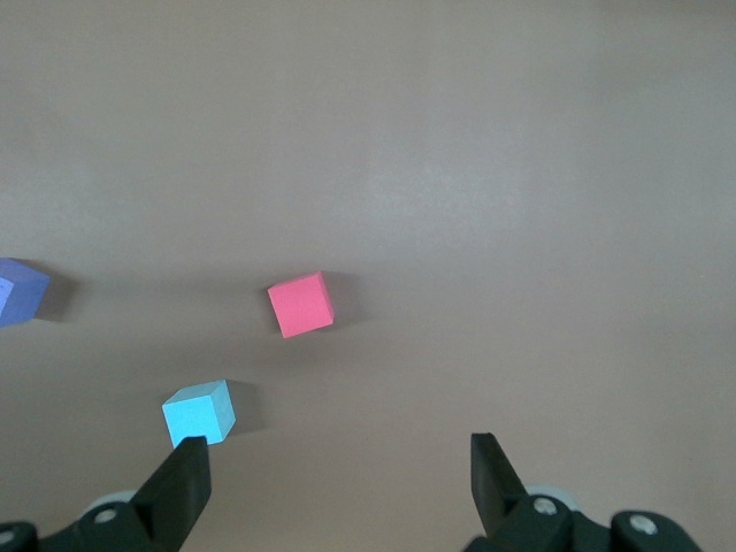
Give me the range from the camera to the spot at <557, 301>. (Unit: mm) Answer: about 583 mm
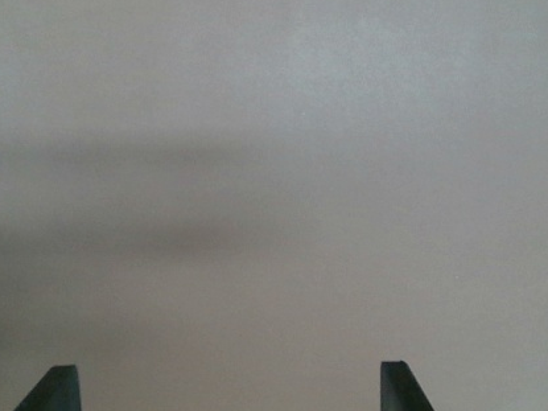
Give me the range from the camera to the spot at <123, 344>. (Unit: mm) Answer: about 603 mm
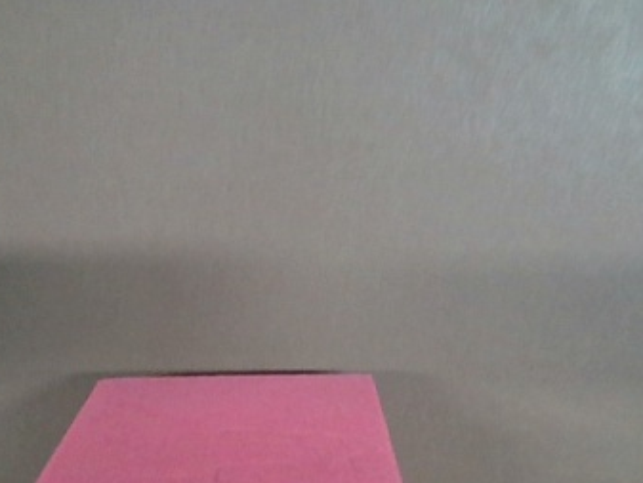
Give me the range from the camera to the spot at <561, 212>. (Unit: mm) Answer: about 174 mm
